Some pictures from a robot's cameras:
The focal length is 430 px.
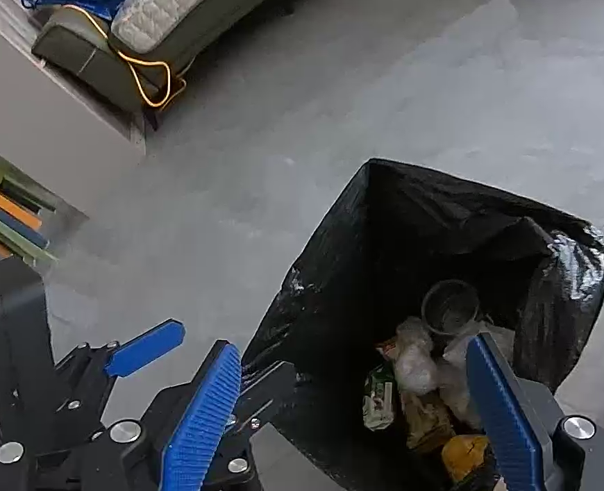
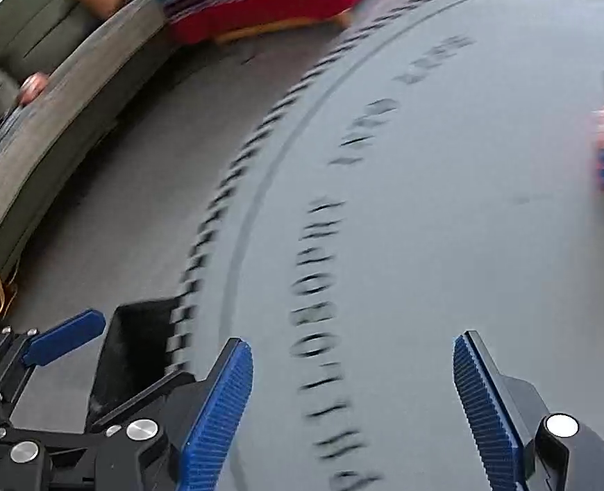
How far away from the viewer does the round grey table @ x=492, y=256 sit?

22.9 cm

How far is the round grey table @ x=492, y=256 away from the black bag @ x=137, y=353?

66.7 cm

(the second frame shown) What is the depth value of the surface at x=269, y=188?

35.5 cm

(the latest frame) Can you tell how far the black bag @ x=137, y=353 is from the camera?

72.0 cm

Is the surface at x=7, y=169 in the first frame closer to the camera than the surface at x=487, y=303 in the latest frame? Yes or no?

No

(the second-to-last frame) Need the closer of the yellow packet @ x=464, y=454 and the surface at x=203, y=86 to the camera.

The yellow packet @ x=464, y=454

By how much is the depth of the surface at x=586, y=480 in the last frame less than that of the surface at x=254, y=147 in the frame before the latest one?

101.4 cm

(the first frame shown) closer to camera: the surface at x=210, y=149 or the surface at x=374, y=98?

The surface at x=374, y=98

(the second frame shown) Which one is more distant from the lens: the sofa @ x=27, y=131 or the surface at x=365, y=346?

The sofa @ x=27, y=131

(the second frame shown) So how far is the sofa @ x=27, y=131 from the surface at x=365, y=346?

156.2 cm

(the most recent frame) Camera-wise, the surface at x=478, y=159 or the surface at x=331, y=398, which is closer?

The surface at x=331, y=398

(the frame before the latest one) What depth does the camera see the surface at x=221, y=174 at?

109.3 cm

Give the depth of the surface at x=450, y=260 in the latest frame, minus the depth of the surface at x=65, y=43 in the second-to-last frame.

-82.0 cm

